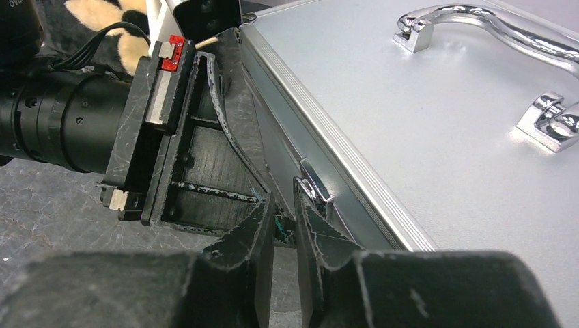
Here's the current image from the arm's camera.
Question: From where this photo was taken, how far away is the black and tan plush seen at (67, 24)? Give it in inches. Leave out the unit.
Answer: 14.7

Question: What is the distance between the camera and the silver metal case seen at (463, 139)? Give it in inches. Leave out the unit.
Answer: 5.6

